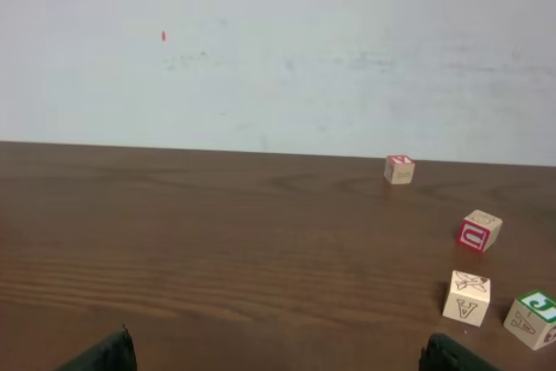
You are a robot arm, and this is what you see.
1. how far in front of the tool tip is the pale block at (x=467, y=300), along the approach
It's 0.178 m.
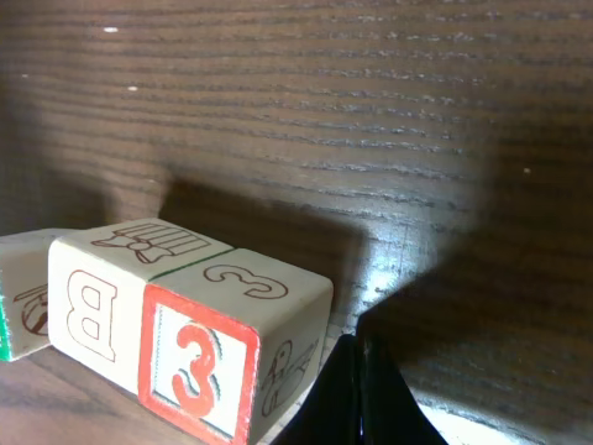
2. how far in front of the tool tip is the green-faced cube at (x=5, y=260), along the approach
It's 0.016 m.
